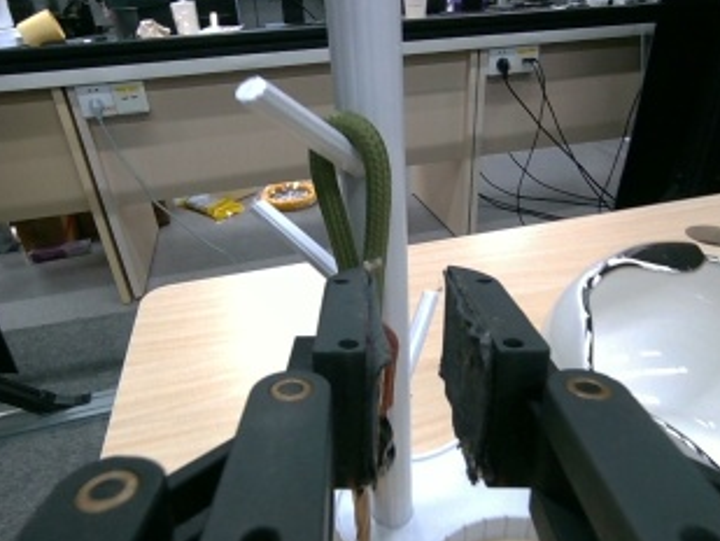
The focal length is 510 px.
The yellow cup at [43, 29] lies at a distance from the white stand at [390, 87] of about one hundred sixty-seven centimetres.
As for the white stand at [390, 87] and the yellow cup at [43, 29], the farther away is the yellow cup.
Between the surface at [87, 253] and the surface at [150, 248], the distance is thirty-one centimetres.
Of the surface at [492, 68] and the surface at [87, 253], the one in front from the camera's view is the surface at [492, 68].
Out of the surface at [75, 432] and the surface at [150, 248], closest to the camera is the surface at [75, 432].
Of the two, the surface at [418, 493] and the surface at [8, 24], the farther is the surface at [8, 24].
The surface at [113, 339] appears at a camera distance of one hundred forty-eight centimetres.
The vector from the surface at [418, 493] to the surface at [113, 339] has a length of one hundred forty-four centimetres.
